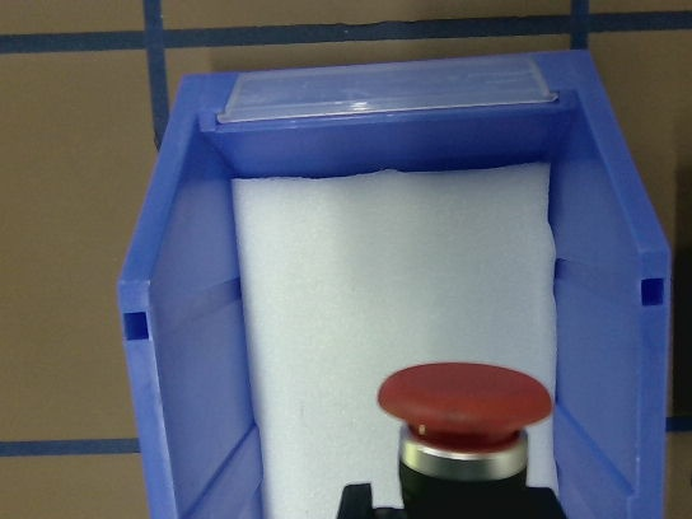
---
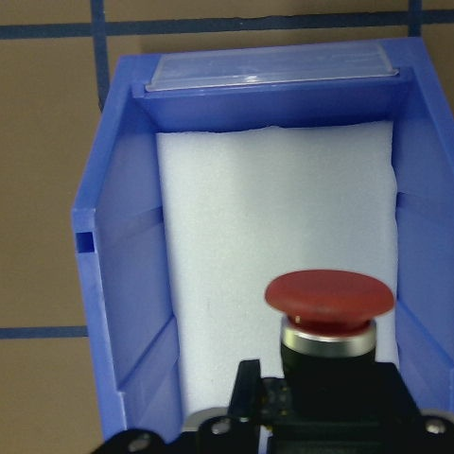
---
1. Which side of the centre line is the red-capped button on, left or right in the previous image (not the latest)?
right
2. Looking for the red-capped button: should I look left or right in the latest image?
right
